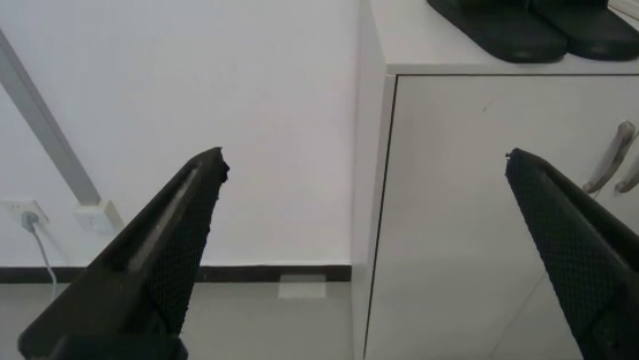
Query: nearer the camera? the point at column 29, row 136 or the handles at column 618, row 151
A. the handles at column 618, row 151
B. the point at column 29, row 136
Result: A
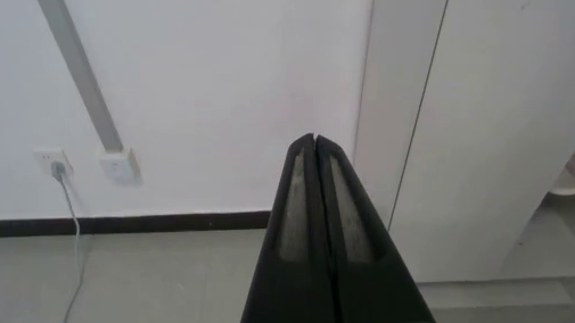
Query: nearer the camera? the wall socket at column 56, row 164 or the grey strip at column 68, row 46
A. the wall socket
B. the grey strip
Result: B
